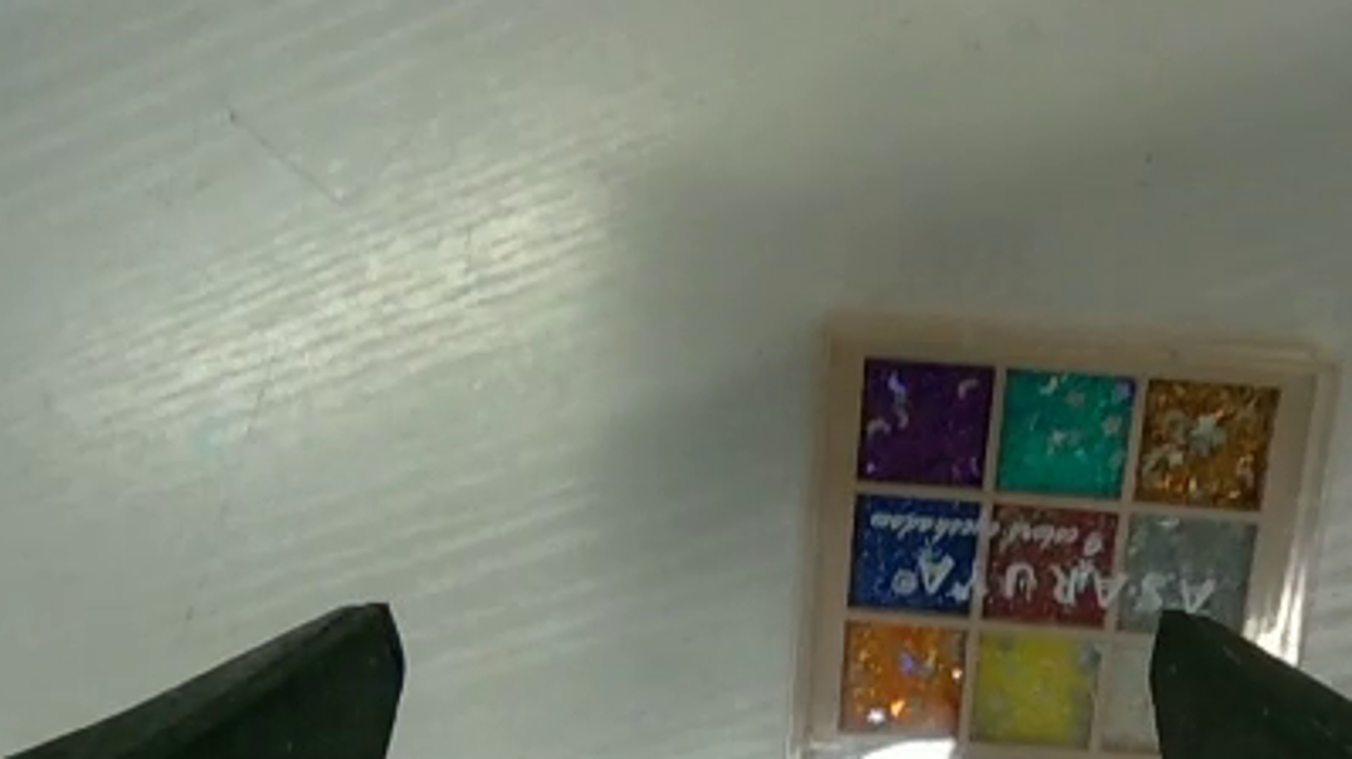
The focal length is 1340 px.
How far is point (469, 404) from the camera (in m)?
0.195
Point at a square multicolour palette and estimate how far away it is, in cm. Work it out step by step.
Position in the image: (1065, 570)
Endpoints: (816, 552), (1302, 591)
Span in pixels = sqrt((1302 - 816)**2 + (591 - 552)**2) = 488 px
Real span ~ 7.1 cm
Distance from the camera = focal length * real span / span in pixels = 1340 * 7.1 / 488 = 19.5 cm
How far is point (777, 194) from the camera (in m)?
0.184
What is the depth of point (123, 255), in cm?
19.2
